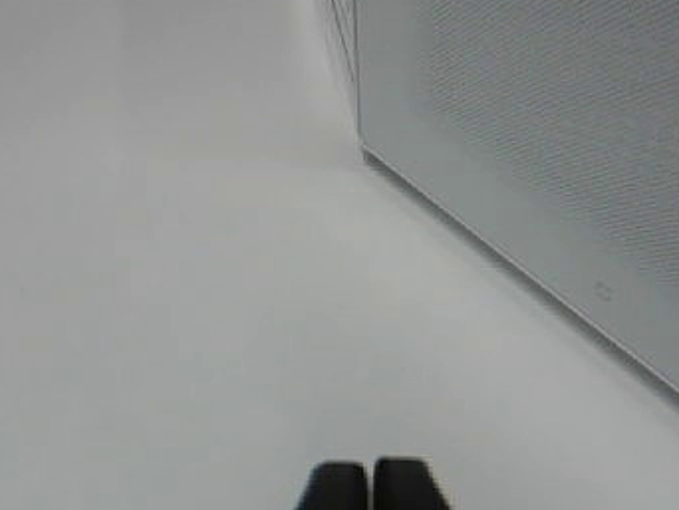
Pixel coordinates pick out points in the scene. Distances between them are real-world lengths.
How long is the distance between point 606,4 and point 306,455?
219 mm

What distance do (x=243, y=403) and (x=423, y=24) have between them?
0.192 meters

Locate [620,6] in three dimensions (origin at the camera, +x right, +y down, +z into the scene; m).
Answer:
(0.099, -0.088, 0.347)

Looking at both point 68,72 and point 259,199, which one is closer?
point 259,199

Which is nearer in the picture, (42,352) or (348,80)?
(42,352)

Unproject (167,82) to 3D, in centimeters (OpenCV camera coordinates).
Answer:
(-10.7, -10.7, 61.7)

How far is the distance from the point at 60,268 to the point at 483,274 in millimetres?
217

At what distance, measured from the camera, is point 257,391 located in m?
0.446

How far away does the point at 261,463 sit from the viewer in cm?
42.0

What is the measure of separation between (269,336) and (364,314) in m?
0.047

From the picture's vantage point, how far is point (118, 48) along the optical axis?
2.120ft

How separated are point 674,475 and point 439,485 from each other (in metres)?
0.097

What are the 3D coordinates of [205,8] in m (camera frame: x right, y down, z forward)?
(-0.091, -0.167, 0.673)

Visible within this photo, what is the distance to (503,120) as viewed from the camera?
1.409 feet

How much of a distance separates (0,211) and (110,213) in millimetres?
61

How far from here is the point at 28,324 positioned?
1.590 feet

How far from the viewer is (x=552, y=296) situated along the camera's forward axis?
47.3cm

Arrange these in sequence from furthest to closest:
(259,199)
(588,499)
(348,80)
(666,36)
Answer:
(348,80) > (259,199) > (588,499) > (666,36)

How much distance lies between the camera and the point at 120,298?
0.493 metres

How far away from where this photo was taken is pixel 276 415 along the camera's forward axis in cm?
43.6

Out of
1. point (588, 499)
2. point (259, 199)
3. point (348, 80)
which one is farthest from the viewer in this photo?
point (348, 80)

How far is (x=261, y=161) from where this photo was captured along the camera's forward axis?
1.832ft

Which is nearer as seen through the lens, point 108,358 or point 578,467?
point 578,467
